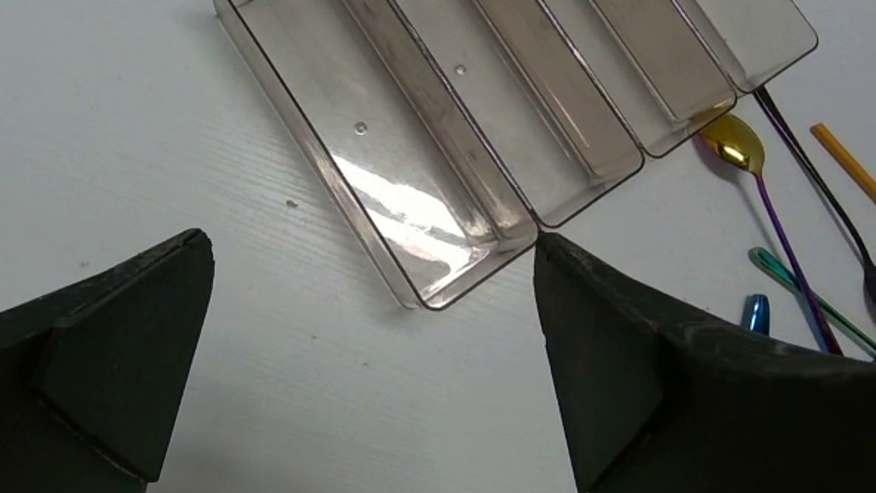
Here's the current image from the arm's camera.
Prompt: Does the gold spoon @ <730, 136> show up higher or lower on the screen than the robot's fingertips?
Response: Higher.

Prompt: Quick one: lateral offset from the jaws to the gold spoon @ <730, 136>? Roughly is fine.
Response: 9 inches right.

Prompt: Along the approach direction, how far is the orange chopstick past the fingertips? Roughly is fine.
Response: ~9 inches.

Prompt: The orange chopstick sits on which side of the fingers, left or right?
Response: Right.

